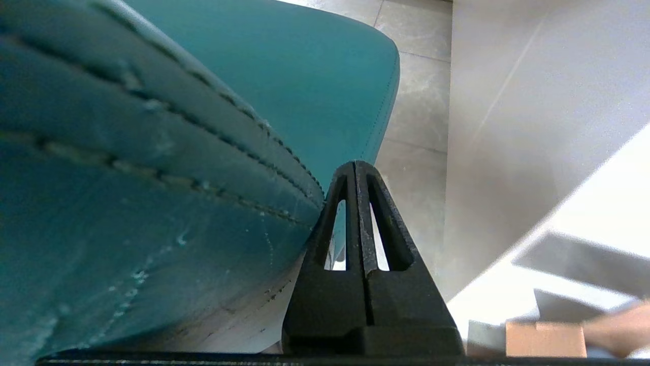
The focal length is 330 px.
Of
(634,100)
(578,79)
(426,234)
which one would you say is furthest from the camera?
(426,234)

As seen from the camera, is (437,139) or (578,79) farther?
(437,139)

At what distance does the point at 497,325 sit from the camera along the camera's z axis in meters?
0.657

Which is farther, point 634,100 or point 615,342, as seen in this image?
point 615,342

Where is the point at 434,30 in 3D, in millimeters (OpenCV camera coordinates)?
(536, -784, 1680)

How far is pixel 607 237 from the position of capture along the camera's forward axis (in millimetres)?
375

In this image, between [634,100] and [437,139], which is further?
[437,139]

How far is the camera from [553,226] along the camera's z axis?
0.433 metres

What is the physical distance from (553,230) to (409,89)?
39.89 inches

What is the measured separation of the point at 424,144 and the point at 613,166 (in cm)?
80.4

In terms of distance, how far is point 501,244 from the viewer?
0.571 meters

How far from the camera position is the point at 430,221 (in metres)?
0.952

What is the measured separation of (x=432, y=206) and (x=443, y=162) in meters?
0.194

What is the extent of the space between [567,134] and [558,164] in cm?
4.4

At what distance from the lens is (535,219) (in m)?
0.481

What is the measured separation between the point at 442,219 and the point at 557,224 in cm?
53.6

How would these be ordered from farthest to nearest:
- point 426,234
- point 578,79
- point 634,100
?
1. point 426,234
2. point 578,79
3. point 634,100

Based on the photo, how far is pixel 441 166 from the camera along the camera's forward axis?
3.572 ft

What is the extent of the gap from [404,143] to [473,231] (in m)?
0.490

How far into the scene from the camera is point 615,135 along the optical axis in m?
0.366

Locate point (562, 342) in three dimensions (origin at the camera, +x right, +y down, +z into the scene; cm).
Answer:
(42.0, 28.9, 58.6)

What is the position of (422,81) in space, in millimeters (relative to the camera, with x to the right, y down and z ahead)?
(390, -429, 1386)

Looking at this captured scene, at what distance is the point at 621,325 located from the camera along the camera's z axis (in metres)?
0.533
